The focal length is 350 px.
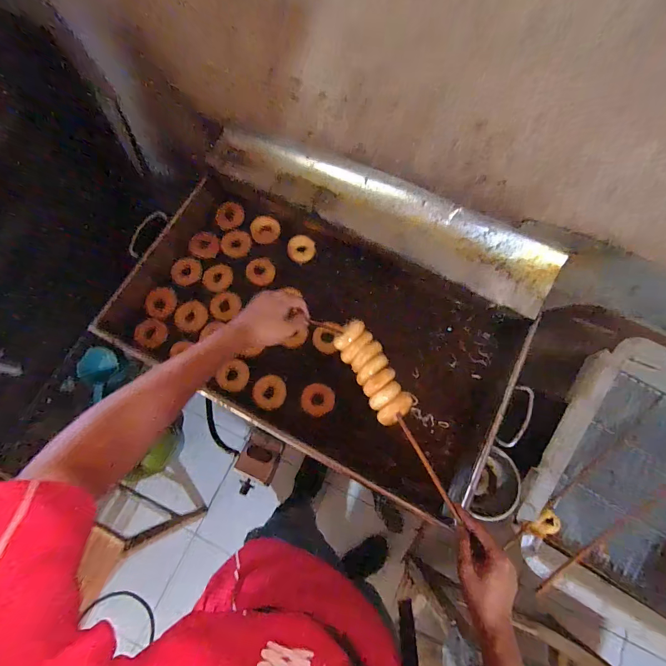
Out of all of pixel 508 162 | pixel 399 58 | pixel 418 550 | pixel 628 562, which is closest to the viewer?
pixel 399 58

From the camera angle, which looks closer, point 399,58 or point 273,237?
point 399,58

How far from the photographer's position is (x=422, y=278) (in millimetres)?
808

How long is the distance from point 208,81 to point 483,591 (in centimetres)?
110.0

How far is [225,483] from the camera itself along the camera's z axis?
57.11 inches

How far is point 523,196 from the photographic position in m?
0.632

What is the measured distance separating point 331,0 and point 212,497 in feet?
5.088

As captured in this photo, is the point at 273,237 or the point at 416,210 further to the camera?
the point at 273,237

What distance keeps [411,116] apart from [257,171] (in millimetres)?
402

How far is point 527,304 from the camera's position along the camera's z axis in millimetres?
731

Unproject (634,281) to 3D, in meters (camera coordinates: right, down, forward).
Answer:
(0.597, -0.102, 0.687)

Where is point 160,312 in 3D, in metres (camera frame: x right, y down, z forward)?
(-0.414, -0.049, 0.835)

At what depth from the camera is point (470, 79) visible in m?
0.497

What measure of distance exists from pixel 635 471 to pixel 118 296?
1.153 metres

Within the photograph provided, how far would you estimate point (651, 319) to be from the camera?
0.722 m

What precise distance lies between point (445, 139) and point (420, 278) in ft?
0.960

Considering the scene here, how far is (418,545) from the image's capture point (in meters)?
1.281

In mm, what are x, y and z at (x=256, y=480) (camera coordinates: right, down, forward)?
(-190, 363, 857)

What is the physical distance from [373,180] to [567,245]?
1.363 feet

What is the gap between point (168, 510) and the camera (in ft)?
4.159

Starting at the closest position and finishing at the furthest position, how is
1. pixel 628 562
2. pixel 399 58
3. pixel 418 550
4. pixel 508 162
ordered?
pixel 399 58
pixel 508 162
pixel 628 562
pixel 418 550

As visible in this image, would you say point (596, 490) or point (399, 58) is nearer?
point (399, 58)

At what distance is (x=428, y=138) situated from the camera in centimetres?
61.7
